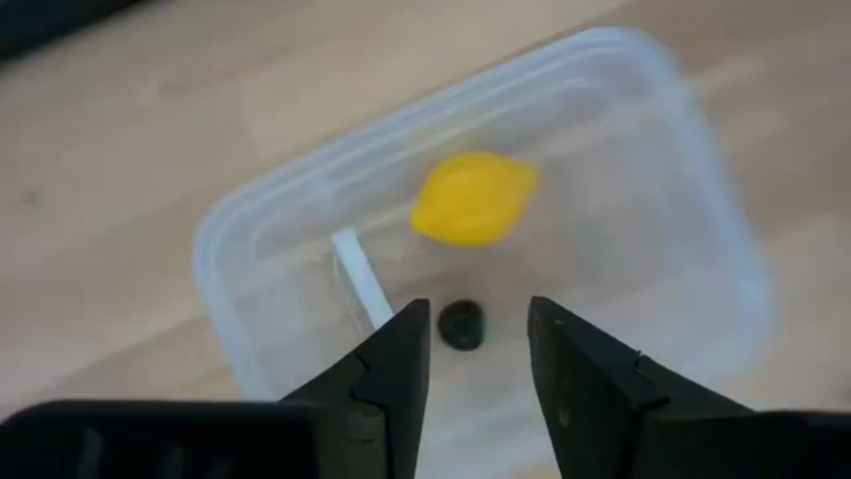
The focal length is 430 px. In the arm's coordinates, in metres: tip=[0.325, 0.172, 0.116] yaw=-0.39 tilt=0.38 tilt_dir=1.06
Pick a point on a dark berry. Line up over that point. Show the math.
Dark berry: pixel (462, 325)
Going straight down, the gripper lands at: (439, 285)
Offset right in the image ≈ 0.011 m
Offset up in the image ≈ -0.019 m
Image right, in the arm's axes = (cos(yaw), sin(yaw)) = (cos(-0.39), sin(-0.39)) = (0.925, -0.380)
Image up, in the arm's axes = (-sin(yaw), cos(yaw)) = (0.380, 0.925)
Move = offset right × image right + offset up × image up = 0.011 × (0.925, -0.380) + (-0.019) × (0.380, 0.925) = (0.003, -0.022) m
Goal = tip + move = (0.325, 0.172) + (0.003, -0.022) = (0.328, 0.150) m
Length of the move = √(0.003² + (-0.022)²) = 0.022 m
Lined up before the move (within 0.02 m)? 0.022 ≥ 0.02, so no
